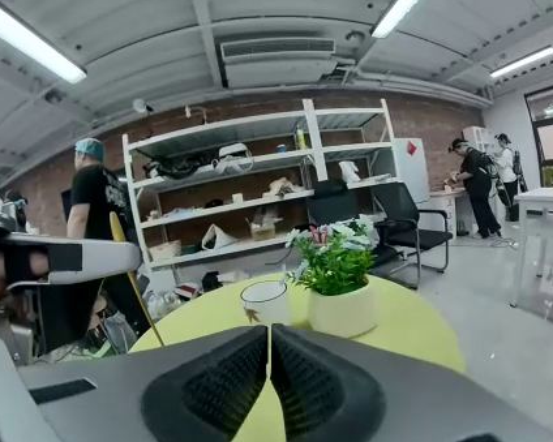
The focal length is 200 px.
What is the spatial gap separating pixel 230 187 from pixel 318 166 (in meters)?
1.242

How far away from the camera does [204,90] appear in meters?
2.459

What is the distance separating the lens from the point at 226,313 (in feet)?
1.512

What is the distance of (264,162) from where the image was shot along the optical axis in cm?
213.0

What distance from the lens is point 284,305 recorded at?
32.7cm

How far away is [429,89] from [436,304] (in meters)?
3.838

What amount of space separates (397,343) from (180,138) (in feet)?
8.117

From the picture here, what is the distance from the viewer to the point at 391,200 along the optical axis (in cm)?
202.5

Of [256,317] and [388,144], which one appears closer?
[256,317]

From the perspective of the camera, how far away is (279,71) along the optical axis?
7.567 ft

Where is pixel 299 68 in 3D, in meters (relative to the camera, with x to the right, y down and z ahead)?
(0.323, -2.061, 2.308)

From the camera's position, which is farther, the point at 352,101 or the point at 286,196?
the point at 352,101

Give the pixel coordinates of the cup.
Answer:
[266, 299]

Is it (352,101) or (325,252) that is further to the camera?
(352,101)

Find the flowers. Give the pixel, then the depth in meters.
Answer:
[338, 271], 0.324 meters

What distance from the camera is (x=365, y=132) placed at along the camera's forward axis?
2935 millimetres

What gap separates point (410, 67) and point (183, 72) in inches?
152.94

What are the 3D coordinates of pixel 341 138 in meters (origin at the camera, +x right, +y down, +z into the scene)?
(0.998, -1.267, 2.878)

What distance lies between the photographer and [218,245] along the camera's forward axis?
2.108 meters
